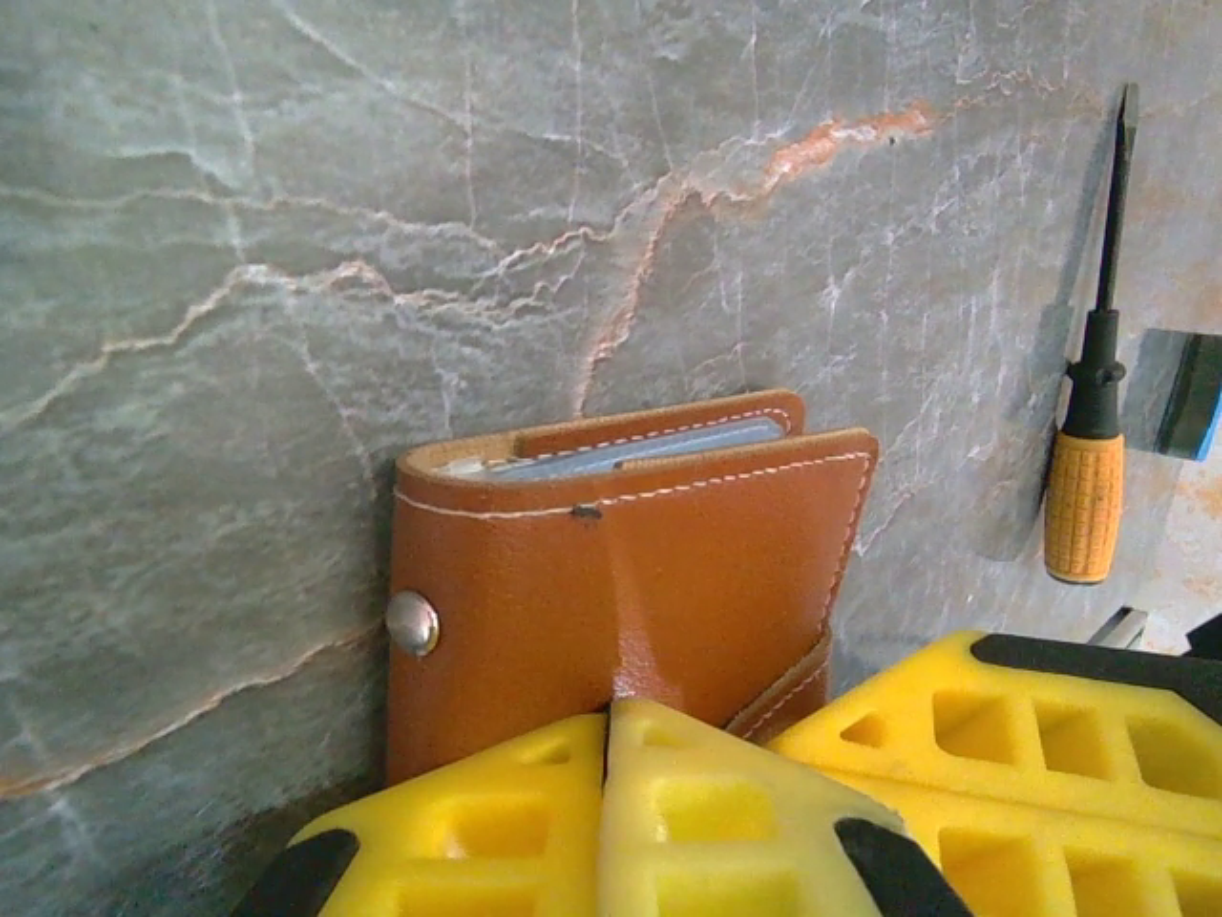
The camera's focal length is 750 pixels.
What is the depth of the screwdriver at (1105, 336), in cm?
24.1
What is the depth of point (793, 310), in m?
0.122
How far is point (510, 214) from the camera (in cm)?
7.9
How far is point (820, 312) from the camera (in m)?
0.128
